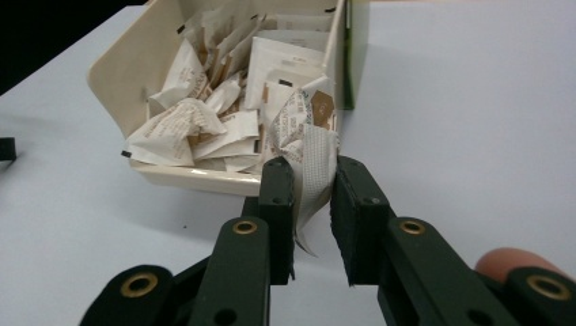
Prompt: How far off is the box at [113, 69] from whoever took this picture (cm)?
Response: 18 cm

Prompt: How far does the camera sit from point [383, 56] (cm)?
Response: 32 cm

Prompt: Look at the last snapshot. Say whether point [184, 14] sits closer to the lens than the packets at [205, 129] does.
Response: no

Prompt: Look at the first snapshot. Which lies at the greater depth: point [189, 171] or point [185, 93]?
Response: point [185, 93]

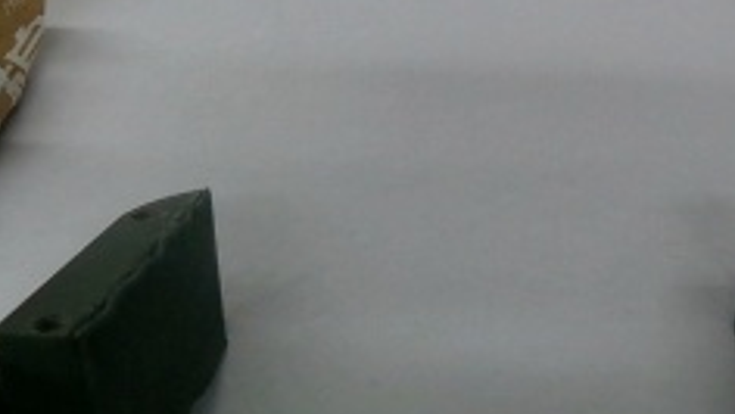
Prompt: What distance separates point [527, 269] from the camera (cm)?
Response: 11 cm

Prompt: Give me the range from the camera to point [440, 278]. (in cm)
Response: 11 cm

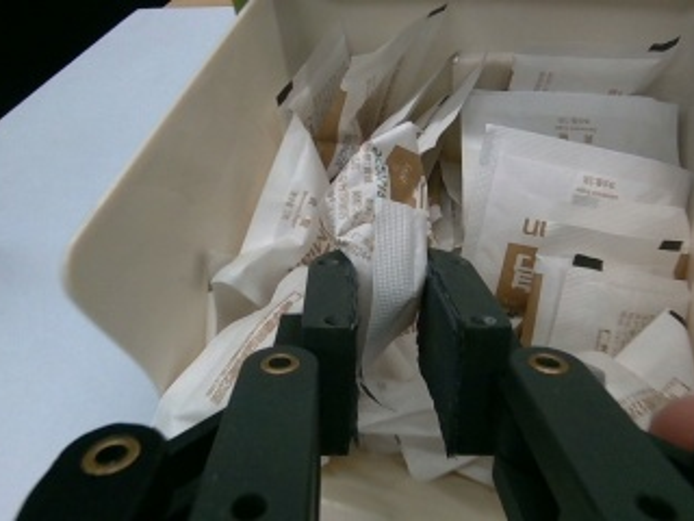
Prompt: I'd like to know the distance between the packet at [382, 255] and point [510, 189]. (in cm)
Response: 5 cm

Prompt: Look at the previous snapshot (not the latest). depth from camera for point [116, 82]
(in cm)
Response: 13 cm

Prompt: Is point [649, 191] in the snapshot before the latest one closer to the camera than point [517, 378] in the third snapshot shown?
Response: no

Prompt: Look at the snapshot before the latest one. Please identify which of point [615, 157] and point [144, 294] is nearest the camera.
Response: point [144, 294]

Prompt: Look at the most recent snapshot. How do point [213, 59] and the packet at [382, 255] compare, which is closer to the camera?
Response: the packet at [382, 255]

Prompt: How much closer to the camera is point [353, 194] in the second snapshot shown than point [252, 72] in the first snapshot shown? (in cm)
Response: 9 cm

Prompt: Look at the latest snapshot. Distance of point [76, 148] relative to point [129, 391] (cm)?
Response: 21 cm

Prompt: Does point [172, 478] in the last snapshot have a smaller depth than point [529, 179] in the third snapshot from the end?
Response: yes

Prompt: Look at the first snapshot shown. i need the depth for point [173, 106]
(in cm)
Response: 20 cm

